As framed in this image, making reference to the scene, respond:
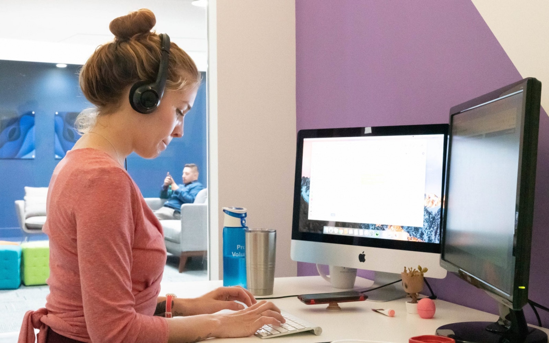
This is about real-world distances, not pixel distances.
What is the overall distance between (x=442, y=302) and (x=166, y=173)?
2.45m

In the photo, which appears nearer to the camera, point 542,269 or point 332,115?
point 542,269

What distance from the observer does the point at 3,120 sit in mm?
3402

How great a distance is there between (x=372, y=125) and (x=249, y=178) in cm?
67

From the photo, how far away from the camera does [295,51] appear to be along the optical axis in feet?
7.88

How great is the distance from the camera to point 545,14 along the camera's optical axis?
3.83ft

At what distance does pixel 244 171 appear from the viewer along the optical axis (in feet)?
7.55

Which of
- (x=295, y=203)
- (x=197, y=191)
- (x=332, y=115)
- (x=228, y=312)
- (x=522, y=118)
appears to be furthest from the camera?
(x=197, y=191)

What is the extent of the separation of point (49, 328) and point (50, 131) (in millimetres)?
3127

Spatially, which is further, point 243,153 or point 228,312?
point 243,153

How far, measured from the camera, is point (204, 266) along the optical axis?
275cm

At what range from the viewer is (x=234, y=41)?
2295 mm

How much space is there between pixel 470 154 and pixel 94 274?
805 mm

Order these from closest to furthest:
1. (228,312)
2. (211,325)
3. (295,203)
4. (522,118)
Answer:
(522,118), (211,325), (228,312), (295,203)

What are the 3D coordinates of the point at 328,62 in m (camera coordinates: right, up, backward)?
(0.22, 0.45, -2.13)

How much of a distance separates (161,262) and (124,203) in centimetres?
19

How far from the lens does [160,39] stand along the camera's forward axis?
3.51 ft

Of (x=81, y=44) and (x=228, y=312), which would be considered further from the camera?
(x=81, y=44)

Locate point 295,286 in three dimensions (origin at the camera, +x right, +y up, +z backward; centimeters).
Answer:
(7, -37, -166)

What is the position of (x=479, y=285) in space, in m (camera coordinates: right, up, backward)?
(0.40, -0.22, -1.00)

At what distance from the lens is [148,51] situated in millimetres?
1052

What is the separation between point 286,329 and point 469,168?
528mm

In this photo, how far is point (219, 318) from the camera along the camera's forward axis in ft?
3.57
